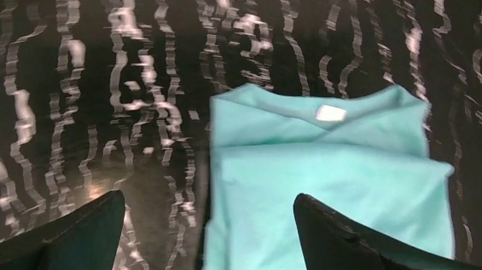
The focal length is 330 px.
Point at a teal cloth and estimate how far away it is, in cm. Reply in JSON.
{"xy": [364, 163], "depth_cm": 34.0}
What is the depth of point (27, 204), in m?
0.328
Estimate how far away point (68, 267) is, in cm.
9.4
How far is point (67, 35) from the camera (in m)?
0.332
